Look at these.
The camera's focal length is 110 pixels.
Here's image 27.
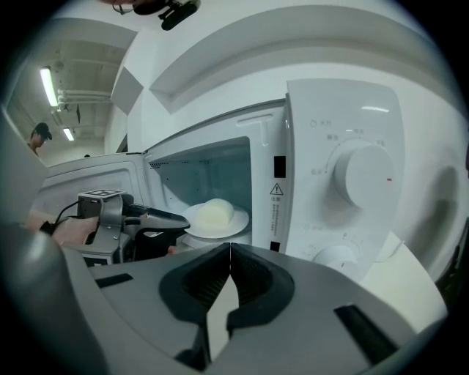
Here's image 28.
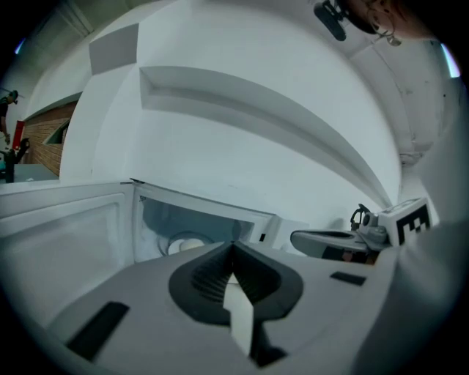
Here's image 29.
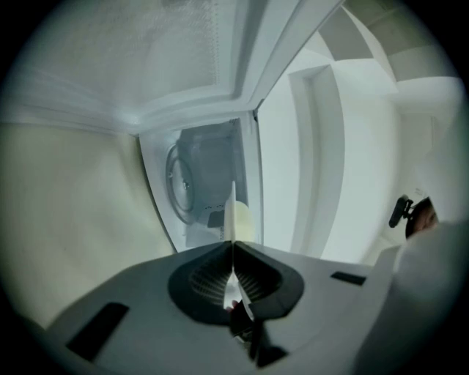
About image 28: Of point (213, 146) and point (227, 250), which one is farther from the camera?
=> point (213, 146)
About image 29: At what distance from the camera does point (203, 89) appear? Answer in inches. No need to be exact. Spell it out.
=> four inches
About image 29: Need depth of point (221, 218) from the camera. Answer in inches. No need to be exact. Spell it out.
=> fourteen inches
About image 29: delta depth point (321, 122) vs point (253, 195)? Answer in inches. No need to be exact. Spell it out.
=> nine inches
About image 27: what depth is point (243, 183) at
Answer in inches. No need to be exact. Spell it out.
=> sixteen inches
